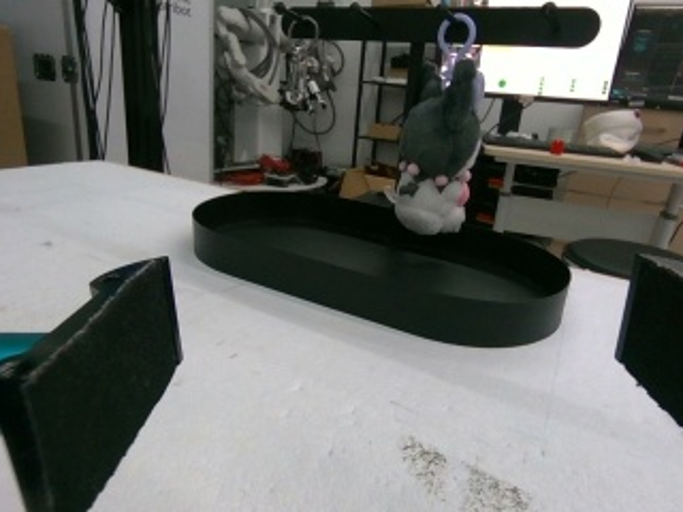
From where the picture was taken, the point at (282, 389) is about 0.214 m away.
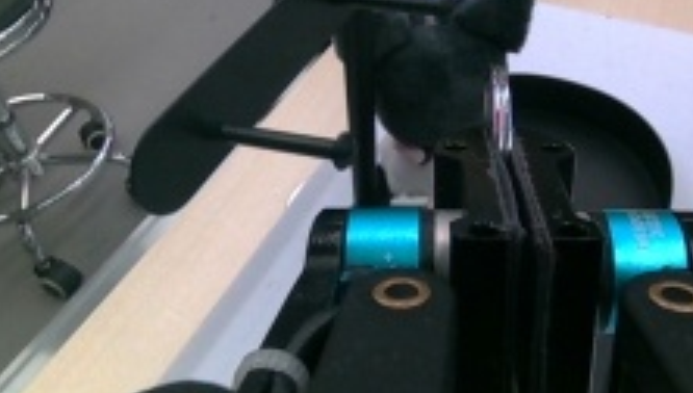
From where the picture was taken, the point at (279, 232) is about 0.398 m away.
